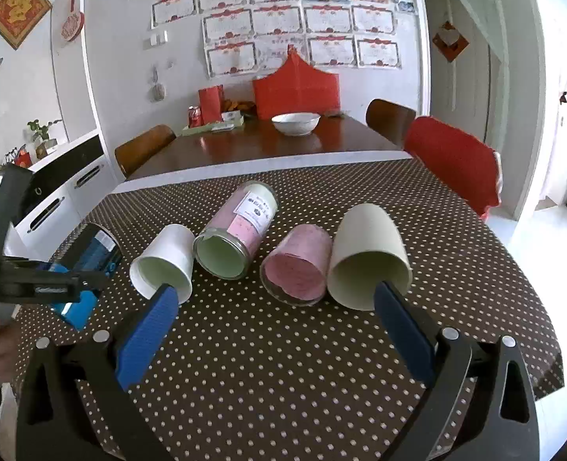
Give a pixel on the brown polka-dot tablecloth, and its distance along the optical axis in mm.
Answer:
[275,366], 193 mm

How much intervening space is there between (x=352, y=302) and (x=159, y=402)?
0.703 feet

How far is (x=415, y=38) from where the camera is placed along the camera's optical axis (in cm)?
94.3

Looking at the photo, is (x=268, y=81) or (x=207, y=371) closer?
(x=207, y=371)

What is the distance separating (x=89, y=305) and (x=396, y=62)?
1.612 m

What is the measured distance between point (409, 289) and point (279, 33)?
52.34 inches

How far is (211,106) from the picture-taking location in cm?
106.5

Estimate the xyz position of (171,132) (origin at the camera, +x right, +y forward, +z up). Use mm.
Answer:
(-568, 1064, 490)

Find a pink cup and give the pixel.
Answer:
(299,266)

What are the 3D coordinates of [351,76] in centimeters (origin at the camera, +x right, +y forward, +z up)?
(38.7, 112.2, 85.2)

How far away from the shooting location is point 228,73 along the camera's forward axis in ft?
3.576

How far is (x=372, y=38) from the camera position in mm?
977

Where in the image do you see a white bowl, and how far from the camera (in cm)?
(296, 123), 73.4 cm

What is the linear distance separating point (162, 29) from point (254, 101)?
73.3 centimetres

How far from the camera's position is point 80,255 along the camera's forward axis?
0.572 feet

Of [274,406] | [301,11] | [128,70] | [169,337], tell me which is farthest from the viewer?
[128,70]

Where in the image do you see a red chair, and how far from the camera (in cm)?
(452, 161), 52.2 cm

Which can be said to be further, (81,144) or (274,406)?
(81,144)

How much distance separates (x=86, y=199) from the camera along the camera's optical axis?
1.100 metres

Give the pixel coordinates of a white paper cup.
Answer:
[163,264]

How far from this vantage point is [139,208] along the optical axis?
0.461 m

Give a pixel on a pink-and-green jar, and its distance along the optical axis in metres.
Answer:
[236,236], 0.257 metres

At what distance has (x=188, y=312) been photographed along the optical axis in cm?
24.7
